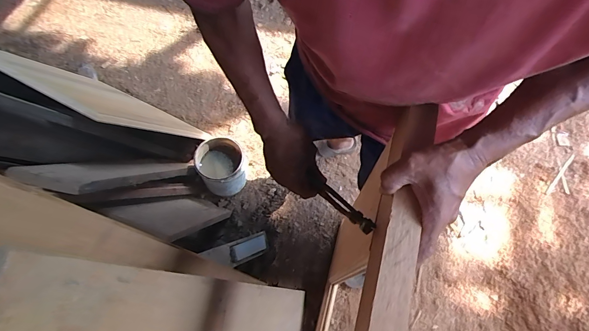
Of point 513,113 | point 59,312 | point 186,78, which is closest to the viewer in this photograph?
point 59,312

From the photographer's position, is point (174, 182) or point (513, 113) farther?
point (174, 182)

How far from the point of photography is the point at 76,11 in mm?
1647

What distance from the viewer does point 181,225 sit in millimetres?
1046

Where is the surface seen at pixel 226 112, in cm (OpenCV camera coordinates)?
(-30.8, -24.0, 146.3)

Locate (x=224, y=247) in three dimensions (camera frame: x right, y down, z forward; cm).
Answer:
(-22.4, 26.3, 104.6)

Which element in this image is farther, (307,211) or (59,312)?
(307,211)

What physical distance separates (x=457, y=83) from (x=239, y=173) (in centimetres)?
97.0

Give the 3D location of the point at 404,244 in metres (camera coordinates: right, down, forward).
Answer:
(0.119, 0.085, 0.349)

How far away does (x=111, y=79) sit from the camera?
1.45m

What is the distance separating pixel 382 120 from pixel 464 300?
38.13 inches

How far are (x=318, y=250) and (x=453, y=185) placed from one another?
0.91 metres

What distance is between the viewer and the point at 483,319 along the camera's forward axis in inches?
44.06

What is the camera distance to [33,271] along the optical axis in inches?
8.99

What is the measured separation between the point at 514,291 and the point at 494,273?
7.7 centimetres

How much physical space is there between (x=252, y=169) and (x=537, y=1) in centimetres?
121.5

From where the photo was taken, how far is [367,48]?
28.4 centimetres

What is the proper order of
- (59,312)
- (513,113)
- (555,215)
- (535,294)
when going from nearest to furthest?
(59,312), (513,113), (535,294), (555,215)

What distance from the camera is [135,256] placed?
47.1cm

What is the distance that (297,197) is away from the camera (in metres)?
1.29

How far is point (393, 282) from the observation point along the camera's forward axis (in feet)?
1.10

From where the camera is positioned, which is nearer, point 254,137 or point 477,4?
point 477,4

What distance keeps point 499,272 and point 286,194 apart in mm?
831
